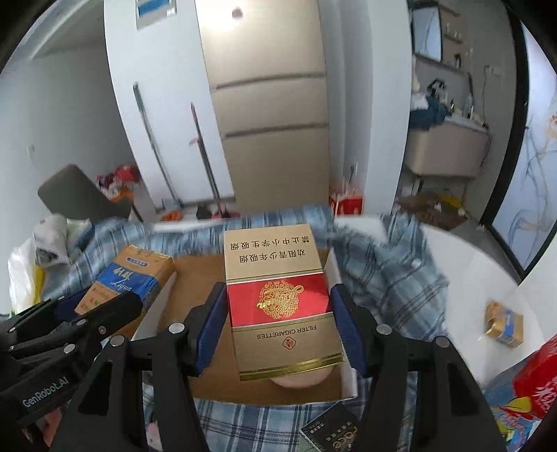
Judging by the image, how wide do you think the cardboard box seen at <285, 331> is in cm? ~5.4 centimetres
